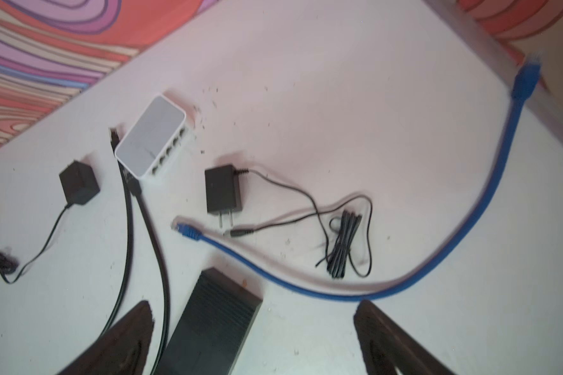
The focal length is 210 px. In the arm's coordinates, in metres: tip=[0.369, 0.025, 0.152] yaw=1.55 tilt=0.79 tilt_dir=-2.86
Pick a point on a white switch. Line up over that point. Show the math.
White switch: pixel (152, 138)
Spot straight below the gripper: (285, 280)
Error right in the picture ≈ -0.167 m
Error up in the picture ≈ 0.164 m
Picture right, in the arm's axes = (cos(yaw), sin(yaw)) = (cos(1.55), sin(1.55)) = (0.021, 1.000)
Picture up, in the arm's axes = (-sin(yaw), cos(yaw)) = (-1.000, 0.021)
Move = error right × picture right + error up × picture up = -0.167 × (0.021, 1.000) + 0.164 × (-1.000, 0.021) = (-0.168, -0.164) m
Target = tip + move = (0.369, 0.025) + (-0.168, -0.164) = (0.201, -0.139) m
Distance to move = √((-0.168)² + (-0.164)²) = 0.235 m
Lined up to begin with (within 0.02 m)? 0.235 ≥ 0.02, so no
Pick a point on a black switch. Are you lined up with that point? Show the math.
Black switch: pixel (215, 330)
Spot straight below the gripper: (285, 280)
Error right in the picture ≈ -0.067 m
Error up in the picture ≈ -0.042 m
Picture right, in the arm's axes = (cos(yaw), sin(yaw)) = (cos(1.55), sin(1.55)) = (0.021, 1.000)
Picture up, in the arm's axes = (-sin(yaw), cos(yaw)) = (-1.000, 0.021)
Move = error right × picture right + error up × picture up = -0.067 × (0.021, 1.000) + (-0.042) × (-1.000, 0.021) = (0.041, -0.068) m
Target = tip + move = (0.369, 0.025) + (0.041, -0.068) = (0.410, -0.043) m
Distance to move = √(0.041² + (-0.068)²) = 0.079 m
Lined up (within 0.02 m)? 0.079 ≥ 0.02, so no
